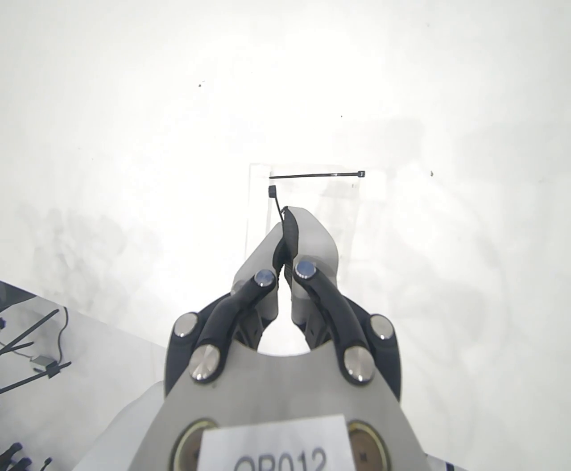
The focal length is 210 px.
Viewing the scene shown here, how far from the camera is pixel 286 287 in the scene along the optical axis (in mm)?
230

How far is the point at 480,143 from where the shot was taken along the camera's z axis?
0.160 m

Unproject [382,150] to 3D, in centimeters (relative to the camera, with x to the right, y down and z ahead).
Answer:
(8.3, -6.6, 18.0)

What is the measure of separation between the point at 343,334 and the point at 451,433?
0.276 m

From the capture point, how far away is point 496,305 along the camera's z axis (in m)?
0.178

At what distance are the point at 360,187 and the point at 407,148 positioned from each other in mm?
49

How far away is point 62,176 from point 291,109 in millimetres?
368

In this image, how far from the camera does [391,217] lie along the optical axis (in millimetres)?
188

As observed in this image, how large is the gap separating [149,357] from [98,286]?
1670 mm

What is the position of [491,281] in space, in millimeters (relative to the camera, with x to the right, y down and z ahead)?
(176, 50, 176)

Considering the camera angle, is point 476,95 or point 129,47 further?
point 129,47

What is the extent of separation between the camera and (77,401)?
1.917 meters

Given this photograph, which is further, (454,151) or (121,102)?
(121,102)

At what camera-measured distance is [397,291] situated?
199mm

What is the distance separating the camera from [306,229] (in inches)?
4.12

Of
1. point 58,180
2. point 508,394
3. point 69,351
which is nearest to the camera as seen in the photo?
point 508,394

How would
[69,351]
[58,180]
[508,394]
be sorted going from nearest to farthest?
[508,394], [58,180], [69,351]

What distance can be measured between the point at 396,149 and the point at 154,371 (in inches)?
84.08

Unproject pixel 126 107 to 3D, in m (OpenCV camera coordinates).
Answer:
(-0.202, -0.145, 0.245)

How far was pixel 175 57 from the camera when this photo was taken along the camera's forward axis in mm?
214

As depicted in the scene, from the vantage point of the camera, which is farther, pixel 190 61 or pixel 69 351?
pixel 69 351

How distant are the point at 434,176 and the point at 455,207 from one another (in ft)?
0.104

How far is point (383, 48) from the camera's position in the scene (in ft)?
0.540
